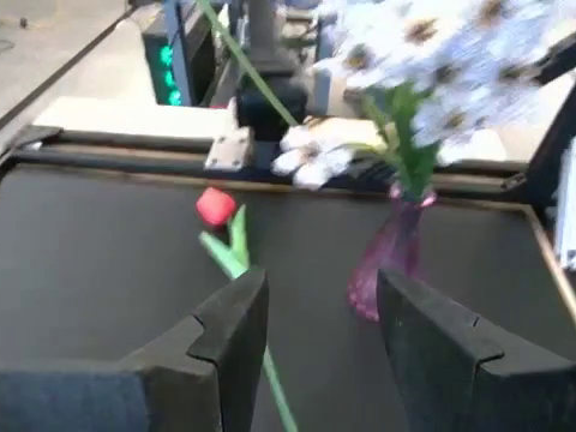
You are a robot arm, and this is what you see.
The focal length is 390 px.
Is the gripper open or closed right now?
The gripper is open, with a gap between its two fingers.
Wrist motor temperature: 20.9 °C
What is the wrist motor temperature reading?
The wrist motor temperature reads 20.9 °C.
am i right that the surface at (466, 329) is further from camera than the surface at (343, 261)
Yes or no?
no
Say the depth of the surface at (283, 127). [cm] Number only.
48.4
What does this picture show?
A black gripper reaches over a dark tabletop where a red artificial-looking flower lies beside a purple vase of white flowers, with some equipment behind.
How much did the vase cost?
Can't tell from the photo.
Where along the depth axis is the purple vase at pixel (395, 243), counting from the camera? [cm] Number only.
34.0
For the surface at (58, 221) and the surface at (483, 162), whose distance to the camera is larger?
surface at (483, 162)
